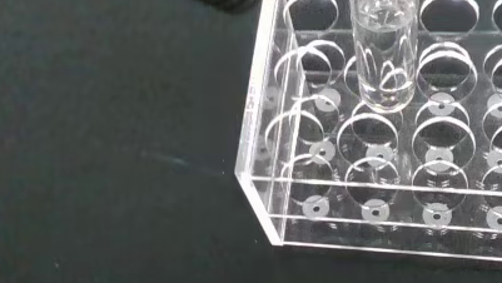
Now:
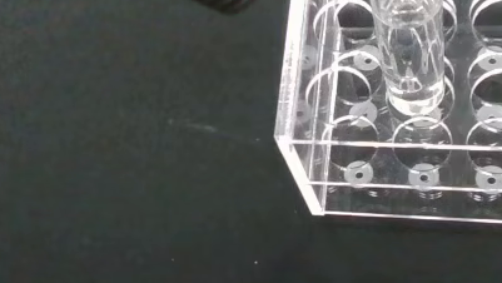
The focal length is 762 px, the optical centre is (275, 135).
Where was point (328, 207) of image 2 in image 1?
[287, 238]
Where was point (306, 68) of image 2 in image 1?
[268, 108]
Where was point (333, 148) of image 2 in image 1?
[292, 184]
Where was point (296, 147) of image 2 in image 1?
[255, 183]
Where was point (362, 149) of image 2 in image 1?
[317, 186]
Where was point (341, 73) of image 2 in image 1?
[301, 114]
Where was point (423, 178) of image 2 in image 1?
[375, 213]
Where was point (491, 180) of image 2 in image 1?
[436, 217]
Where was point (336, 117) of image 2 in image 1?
[296, 154]
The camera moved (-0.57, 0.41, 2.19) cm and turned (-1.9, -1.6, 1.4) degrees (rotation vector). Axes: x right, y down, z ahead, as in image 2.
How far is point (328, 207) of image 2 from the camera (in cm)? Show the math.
Same point in image 1: (287, 238)
Lens distortion: small
Corrected for the turn = (287, 238) rotated by (1.9, 1.6, -1.4) degrees = (310, 212)
Shift in x = 310 - 328 = -18 px
Pixels from centre = 310 - 275 = 35 px
Depth = (focal length * move right - pixels from centre * move ahead) / shift = (762 * (-0.57) - 35 * 2.19) / (-18) = (-434.34 - 76.65) / (-18) = -510.99 / (-18) = 28.4 cm
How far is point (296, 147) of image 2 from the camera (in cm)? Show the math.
Same point in image 1: (255, 183)
Lens distortion: small
Corrected for the turn = (255, 183) rotated by (1.9, 1.6, -1.4) degrees = (277, 158)
Shift in x = 277 - 296 = -19 px
Pixels from centre = 277 - 275 = 2 px
Depth = (focal length * move right - pixels from centre * move ahead) / shift = (762 * (-0.57) - 2 * 2.19) / (-19) = (-434.34 - 4.38) / (-19) = -438.72 / (-19) = 23.1 cm
